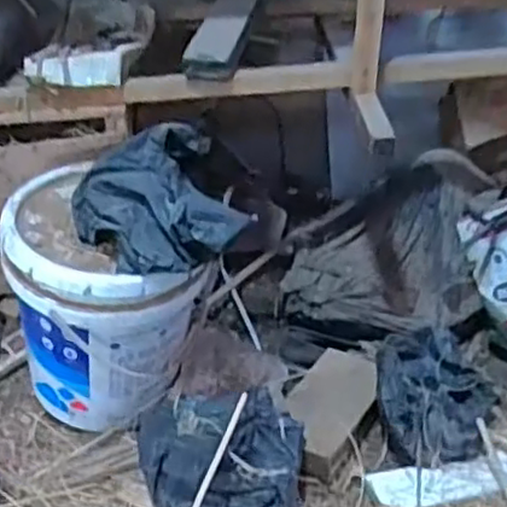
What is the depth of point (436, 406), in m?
1.118
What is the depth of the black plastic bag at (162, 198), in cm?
101.9
